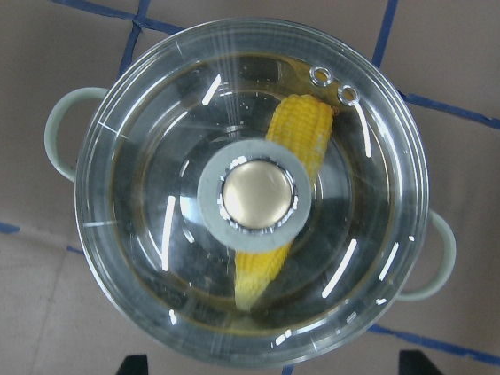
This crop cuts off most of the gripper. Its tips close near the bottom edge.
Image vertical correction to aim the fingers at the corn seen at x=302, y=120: Up
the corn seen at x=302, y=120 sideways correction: Right: 0.04 m
